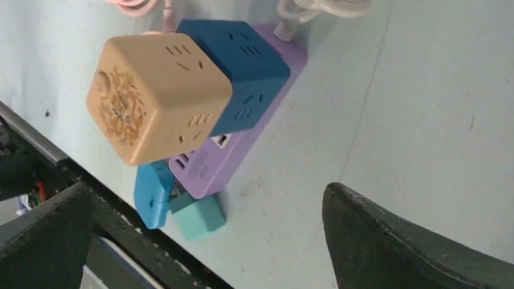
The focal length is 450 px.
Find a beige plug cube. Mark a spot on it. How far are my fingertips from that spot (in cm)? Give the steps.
Where the fingertips would meet: pixel (205, 193), depth ≈ 14.9 cm
Beige plug cube: pixel (160, 92), depth ≈ 22.4 cm
Ahead = object depth - fingertip depth = 22.4 - 14.9 = 7.5 cm
Right of the fingertips ≈ -2.3 cm
Down from the fingertips ≈ -4.1 cm
Distance = √(ahead² + right² + down²) = √(7.5² + (-2.3)² + (-4.1)²) = 8.9 cm
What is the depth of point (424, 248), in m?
0.089
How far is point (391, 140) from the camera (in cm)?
30.3
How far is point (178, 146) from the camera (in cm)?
26.3
